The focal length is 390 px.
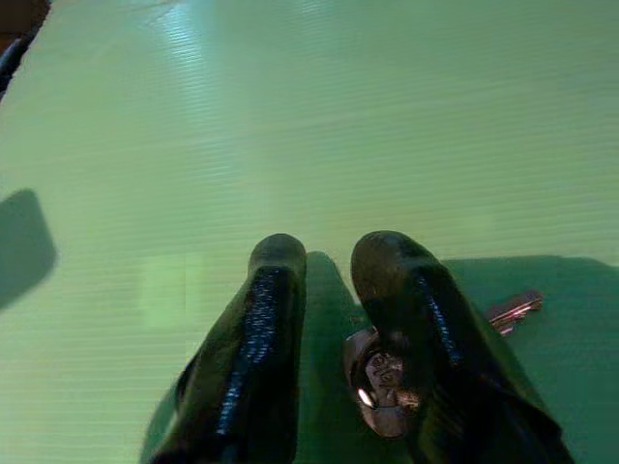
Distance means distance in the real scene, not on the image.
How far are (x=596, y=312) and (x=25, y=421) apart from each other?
0.510 feet

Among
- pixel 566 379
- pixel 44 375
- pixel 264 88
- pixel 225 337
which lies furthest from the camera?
pixel 264 88

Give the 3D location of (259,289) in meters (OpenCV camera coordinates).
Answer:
(-0.009, 0.011, 0.071)

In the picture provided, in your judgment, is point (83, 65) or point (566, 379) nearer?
point (566, 379)

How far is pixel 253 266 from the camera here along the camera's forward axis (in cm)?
8.5

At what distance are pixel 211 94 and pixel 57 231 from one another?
0.081m

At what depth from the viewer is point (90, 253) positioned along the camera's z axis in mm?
133

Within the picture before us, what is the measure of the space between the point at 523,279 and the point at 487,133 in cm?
5.4

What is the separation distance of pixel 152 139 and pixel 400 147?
99 mm

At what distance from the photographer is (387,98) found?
0.147 meters

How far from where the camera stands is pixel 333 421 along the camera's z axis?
0.090 meters

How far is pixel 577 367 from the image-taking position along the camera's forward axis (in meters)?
0.092

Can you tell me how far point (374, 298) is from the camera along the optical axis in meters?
0.096

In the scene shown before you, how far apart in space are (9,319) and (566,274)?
0.553ft

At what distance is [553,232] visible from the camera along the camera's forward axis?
0.361 ft

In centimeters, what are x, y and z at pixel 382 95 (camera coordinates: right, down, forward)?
(2.8, -5.3, 14.8)

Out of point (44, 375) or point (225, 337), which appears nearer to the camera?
point (225, 337)

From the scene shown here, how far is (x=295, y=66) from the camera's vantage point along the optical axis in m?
0.165

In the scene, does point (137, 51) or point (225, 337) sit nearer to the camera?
point (225, 337)

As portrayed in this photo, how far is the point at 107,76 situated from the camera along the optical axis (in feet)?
0.598

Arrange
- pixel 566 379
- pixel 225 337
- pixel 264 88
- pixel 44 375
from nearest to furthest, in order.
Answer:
pixel 225 337, pixel 566 379, pixel 44 375, pixel 264 88

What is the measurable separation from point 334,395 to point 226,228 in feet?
0.211

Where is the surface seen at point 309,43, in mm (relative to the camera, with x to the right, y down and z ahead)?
(0, -84, 171)
